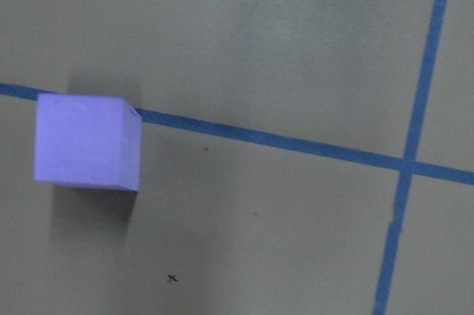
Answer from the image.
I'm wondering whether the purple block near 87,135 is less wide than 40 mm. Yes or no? No.
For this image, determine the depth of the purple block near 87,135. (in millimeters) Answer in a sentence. The camera is 317 mm from the purple block near 87,135.
